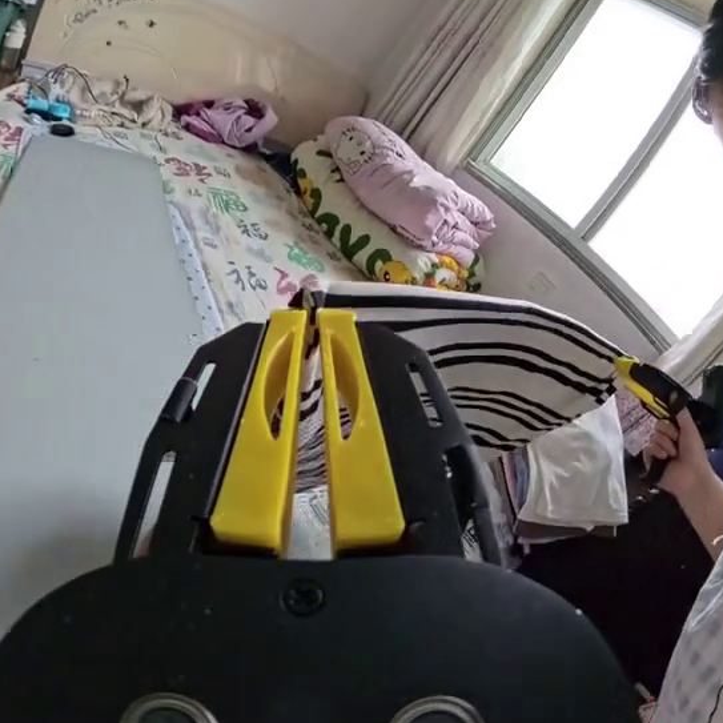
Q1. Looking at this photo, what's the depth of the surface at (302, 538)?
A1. 20.7 inches

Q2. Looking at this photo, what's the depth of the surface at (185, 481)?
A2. 2.7 inches

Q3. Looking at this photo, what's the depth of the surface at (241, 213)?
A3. 44.0 inches

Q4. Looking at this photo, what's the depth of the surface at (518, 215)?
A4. 61.3 inches

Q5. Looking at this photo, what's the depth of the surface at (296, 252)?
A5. 45.0 inches

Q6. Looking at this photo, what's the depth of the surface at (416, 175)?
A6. 49.3 inches

